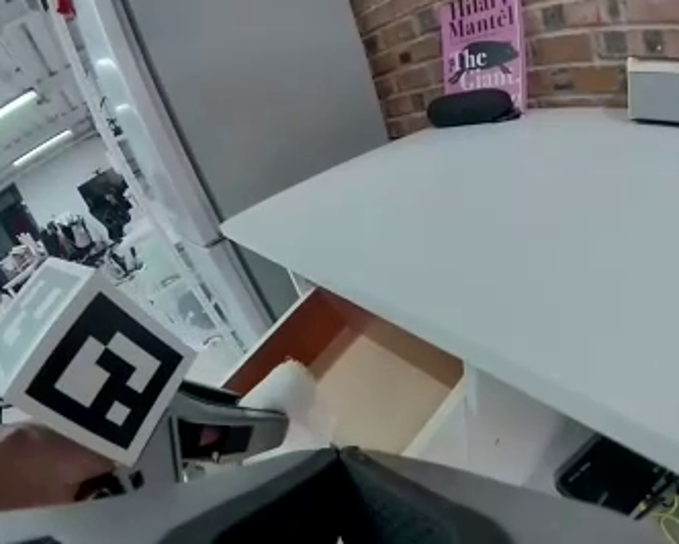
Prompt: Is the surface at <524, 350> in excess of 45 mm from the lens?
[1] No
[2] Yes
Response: 2

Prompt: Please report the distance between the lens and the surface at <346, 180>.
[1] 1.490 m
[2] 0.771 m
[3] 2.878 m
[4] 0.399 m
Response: 4

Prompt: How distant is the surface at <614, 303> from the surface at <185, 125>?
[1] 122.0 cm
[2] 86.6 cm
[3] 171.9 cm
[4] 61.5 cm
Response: 4

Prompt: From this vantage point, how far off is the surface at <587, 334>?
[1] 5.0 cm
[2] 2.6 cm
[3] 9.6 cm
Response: 3

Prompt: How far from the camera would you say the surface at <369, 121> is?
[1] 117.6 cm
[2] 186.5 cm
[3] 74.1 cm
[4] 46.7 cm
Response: 3

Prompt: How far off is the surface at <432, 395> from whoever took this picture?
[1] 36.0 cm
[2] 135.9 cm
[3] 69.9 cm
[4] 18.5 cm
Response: 1

